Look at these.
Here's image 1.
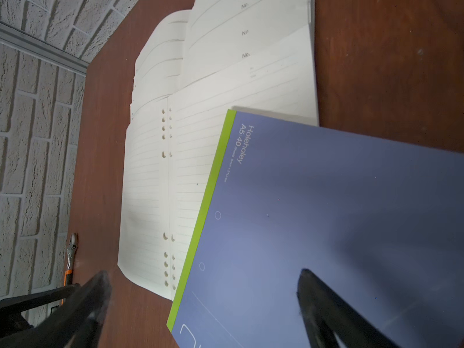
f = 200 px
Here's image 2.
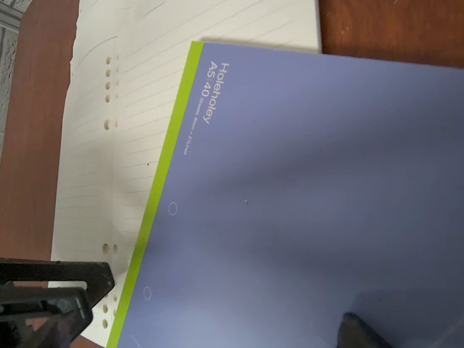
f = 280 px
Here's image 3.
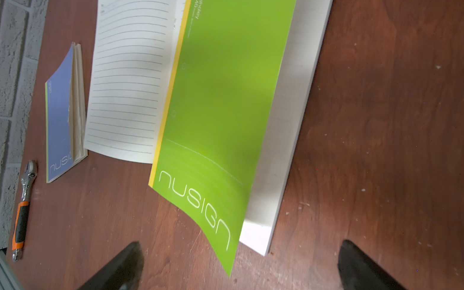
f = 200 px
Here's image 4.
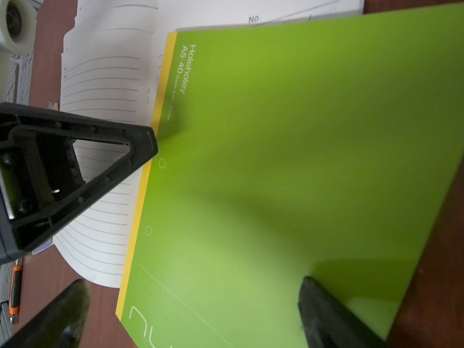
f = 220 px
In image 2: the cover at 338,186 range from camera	107 mm
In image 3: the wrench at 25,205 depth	452 mm
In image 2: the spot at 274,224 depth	121 mm
